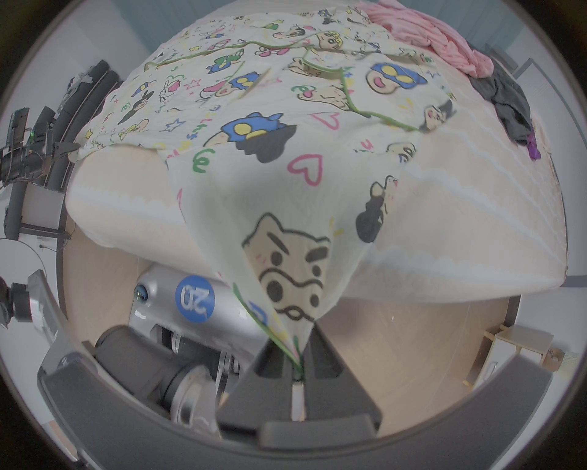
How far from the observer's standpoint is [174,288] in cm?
27.6

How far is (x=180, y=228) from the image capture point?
107 millimetres

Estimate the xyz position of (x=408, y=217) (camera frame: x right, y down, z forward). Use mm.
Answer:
(86, -14, 102)

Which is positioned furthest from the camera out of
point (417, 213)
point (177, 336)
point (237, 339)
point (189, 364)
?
point (177, 336)

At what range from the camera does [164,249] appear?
11.2 centimetres

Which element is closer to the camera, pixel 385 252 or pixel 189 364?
pixel 385 252

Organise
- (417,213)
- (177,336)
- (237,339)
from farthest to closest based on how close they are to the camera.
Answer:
1. (177,336)
2. (237,339)
3. (417,213)

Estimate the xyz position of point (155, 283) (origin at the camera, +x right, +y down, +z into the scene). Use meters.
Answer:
(-0.313, 0.109, 0.279)

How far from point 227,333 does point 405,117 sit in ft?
1.361

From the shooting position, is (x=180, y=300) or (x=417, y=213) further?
(x=180, y=300)

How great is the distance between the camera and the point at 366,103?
9.9cm

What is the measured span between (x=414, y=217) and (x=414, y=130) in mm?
86

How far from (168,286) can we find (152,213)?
0.838ft

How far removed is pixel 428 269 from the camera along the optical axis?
0.328 ft

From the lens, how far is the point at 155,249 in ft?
0.369

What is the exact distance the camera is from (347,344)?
1.534 ft

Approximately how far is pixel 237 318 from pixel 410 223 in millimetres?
308

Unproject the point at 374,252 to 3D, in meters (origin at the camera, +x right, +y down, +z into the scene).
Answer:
(0.058, 0.012, 0.105)

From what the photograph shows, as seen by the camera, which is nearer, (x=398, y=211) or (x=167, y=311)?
(x=398, y=211)

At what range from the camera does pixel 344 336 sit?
1.551 feet

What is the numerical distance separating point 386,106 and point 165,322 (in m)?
0.518

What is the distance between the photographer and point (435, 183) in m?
0.103

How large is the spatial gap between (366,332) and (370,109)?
61.2 cm
